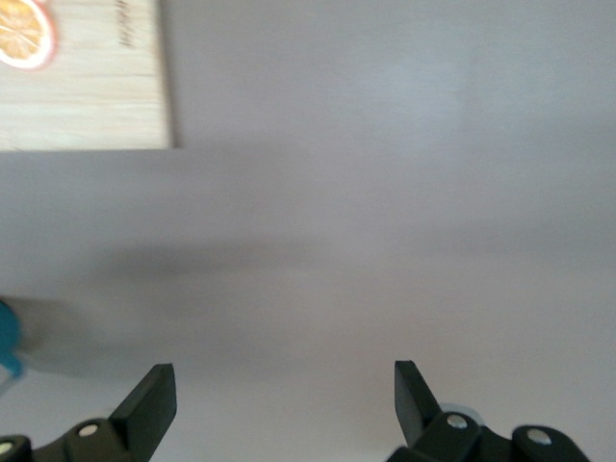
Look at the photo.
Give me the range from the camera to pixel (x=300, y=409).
0.438 m, roughly.
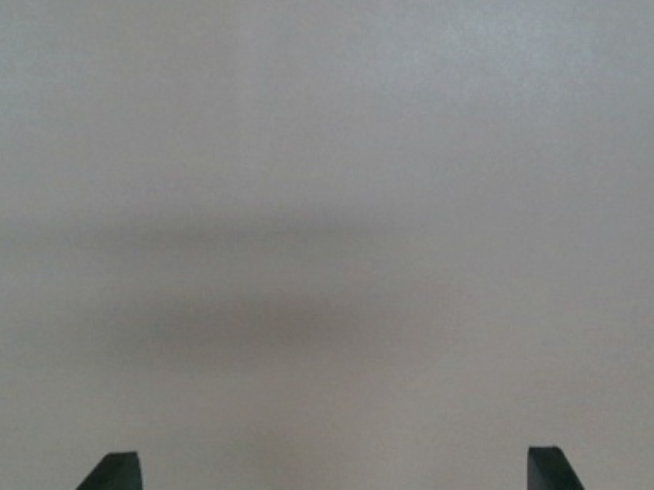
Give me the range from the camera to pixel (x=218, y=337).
0.666 m, roughly.
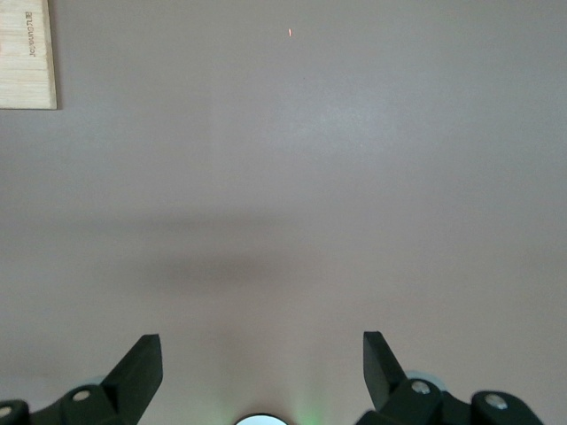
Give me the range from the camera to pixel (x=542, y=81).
0.590 m, roughly.
